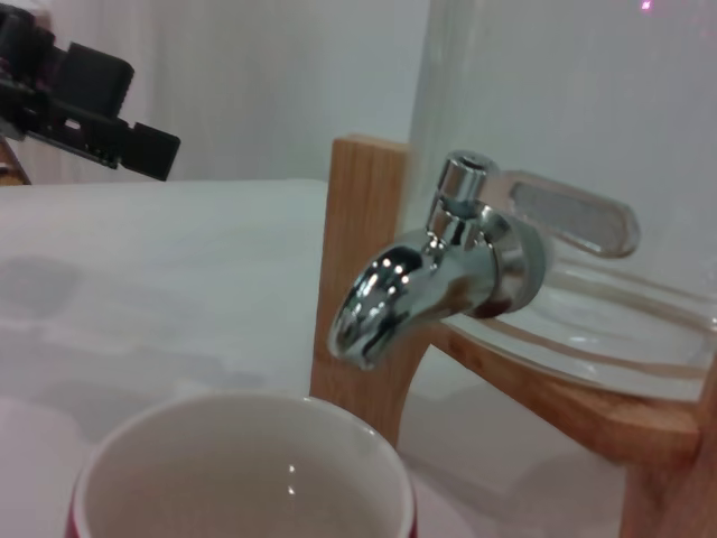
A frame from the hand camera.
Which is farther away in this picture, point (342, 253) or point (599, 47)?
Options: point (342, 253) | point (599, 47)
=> point (342, 253)
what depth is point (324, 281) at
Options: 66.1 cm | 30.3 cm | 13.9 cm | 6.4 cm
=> 30.3 cm
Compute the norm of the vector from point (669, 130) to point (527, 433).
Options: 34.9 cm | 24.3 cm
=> 24.3 cm
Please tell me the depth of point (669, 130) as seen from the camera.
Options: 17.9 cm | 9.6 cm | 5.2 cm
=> 17.9 cm
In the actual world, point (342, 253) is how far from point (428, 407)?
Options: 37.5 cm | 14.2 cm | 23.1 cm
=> 14.2 cm
